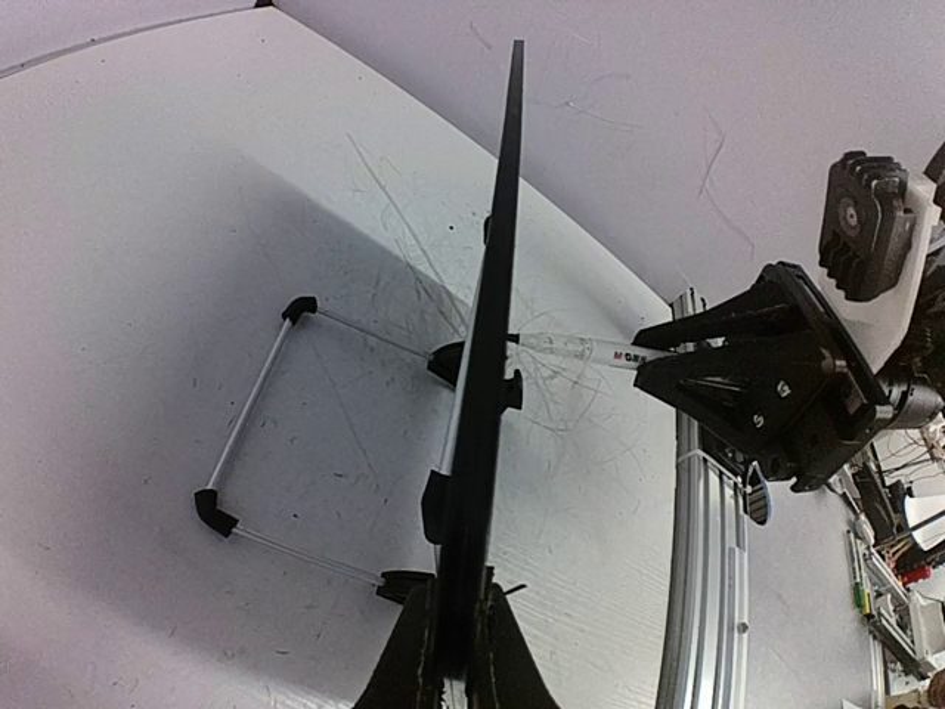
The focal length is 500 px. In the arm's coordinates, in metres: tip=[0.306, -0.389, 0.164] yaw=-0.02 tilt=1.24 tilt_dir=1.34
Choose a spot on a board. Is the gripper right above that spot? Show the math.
Board: pixel (495, 281)
Going straight down, the gripper lands at: (281, 653)
Error right in the picture: about -0.017 m, after correcting for the viewing angle (in raw pixels, the point is right of the landing spot)
Error up in the picture: about 0.050 m
Picture right, in the arm's axes = (cos(yaw), sin(yaw)) = (cos(-0.02), sin(-0.02)) = (1.000, -0.020)
Picture up, in the arm's axes = (-sin(yaw), cos(yaw)) = (0.020, 1.000)
Move = error right * picture right + error up * picture up = -0.017 * (1.000, -0.020) + 0.050 * (0.020, 1.000) = (-0.016, 0.050) m
New position = tip + move = (0.306, -0.389) + (-0.016, 0.050) = (0.290, -0.339) m
Distance to move = sqrt((-0.016)^2 + 0.050^2) = 0.052 m
Lined up (within 0.02 m)? 0.052 >= 0.02, so no
